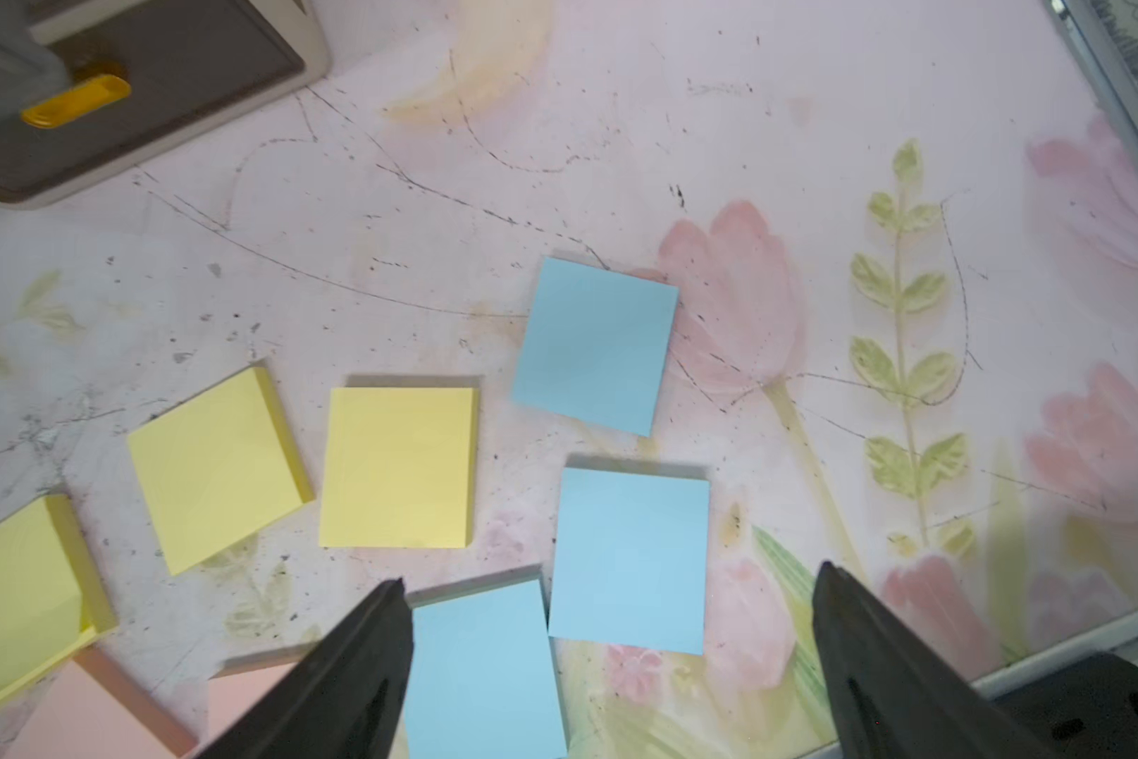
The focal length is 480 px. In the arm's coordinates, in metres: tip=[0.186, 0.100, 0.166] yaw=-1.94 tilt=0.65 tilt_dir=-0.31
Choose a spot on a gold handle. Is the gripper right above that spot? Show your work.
Gold handle: pixel (74, 101)
Where the gripper would land: (624, 496)
Offset right in the picture: about -0.267 m
Offset up in the picture: about 0.175 m
Picture right, in the arm's axes = (cos(yaw), sin(yaw)) = (cos(-1.94), sin(-1.94)) = (-0.361, -0.933)
Picture up, in the arm's axes = (-sin(yaw), cos(yaw)) = (0.933, -0.361)
Move = offset right * picture right + offset up * picture up = -0.267 * (-0.361, -0.933) + 0.175 * (0.933, -0.361) = (0.260, 0.186) m
New position = tip + move = (0.186, 0.100) + (0.260, 0.186) = (0.446, 0.286) m
Length of the move = sqrt(0.260^2 + 0.186^2) = 0.320 m
Lined up (within 0.02 m)? 0.320 >= 0.02, so no
